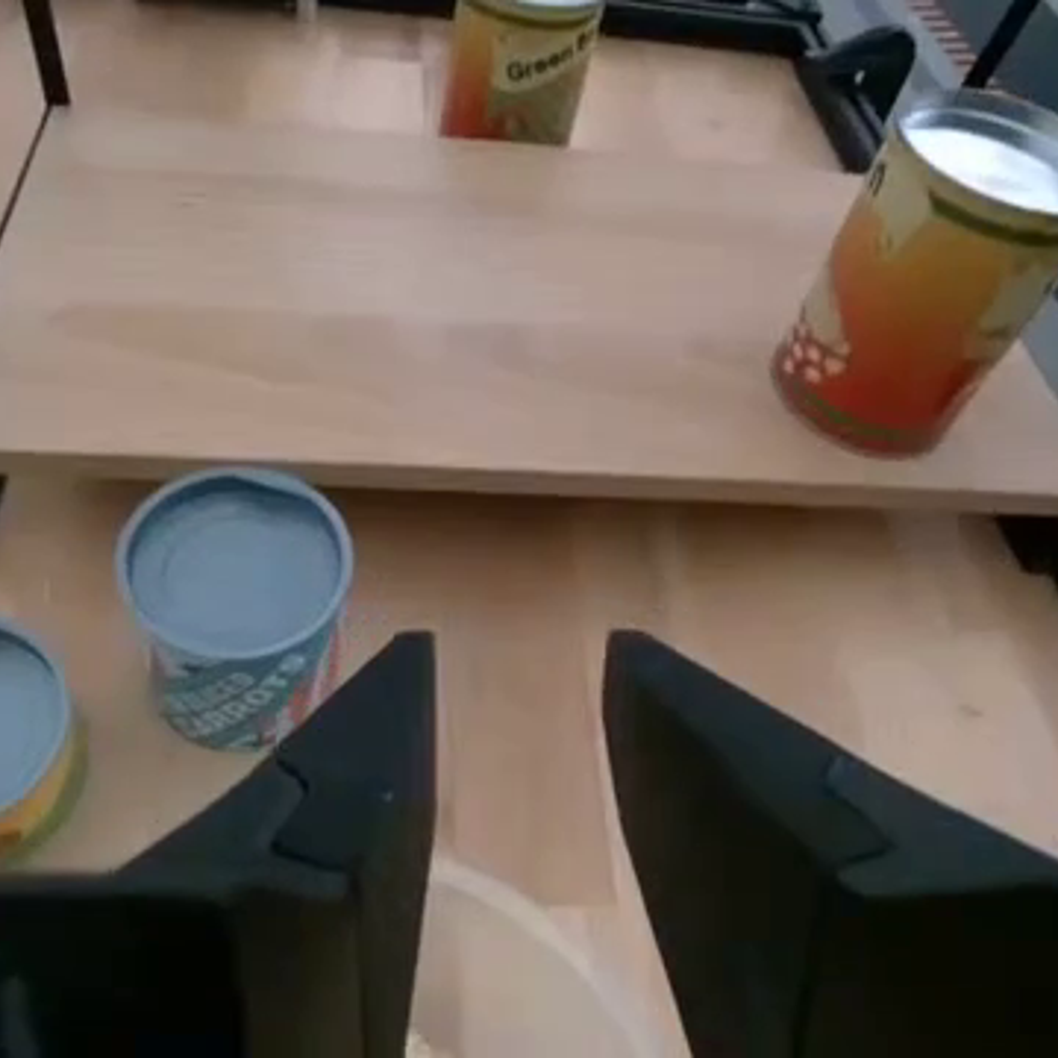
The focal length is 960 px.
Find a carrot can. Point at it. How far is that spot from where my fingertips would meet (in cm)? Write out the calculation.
Where the fingertips would meet: pixel (533, 691), depth ≈ 10.9 cm
Carrot can: pixel (504, 72), depth ≈ 42.4 cm
Ahead = object depth - fingertip depth = 42.4 - 10.9 = 31.5 cm
Right of the fingertips ≈ 1.8 cm
Down from the fingertips ≈ -22.2 cm
Distance = sqrt(ahead^2 + right^2 + down^2) = sqrt(31.5^2 + 1.8^2 + (-22.2)^2) = 38.6 cm
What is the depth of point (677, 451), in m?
0.32
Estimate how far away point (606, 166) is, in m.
0.43
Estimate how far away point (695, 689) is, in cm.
8.9
